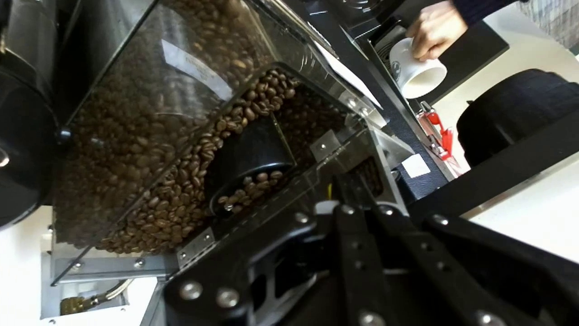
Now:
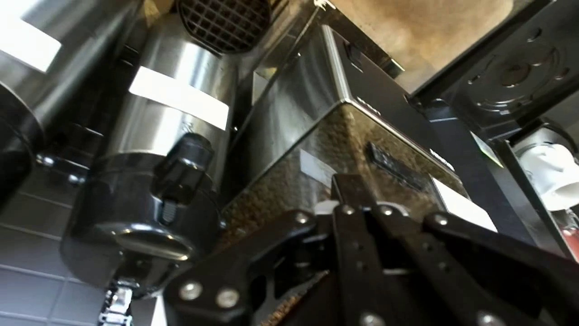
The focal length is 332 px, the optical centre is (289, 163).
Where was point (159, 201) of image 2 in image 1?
out of view
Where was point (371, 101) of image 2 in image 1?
out of view
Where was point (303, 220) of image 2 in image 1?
on the gripper
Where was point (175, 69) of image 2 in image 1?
out of view
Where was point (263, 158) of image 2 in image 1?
[108, 43]
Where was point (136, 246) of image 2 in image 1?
out of view
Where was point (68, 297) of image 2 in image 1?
out of view
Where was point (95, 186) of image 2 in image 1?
out of view
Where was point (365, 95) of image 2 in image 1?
out of view
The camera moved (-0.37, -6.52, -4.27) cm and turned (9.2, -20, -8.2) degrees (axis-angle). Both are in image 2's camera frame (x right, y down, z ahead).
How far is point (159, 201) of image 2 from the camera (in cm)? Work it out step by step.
In image 1: out of view, so can't triangulate
Depth by eye ≈ 28.7 cm
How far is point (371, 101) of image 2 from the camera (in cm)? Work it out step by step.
In image 1: out of view, so can't triangulate
Depth by eye ≈ 34.1 cm
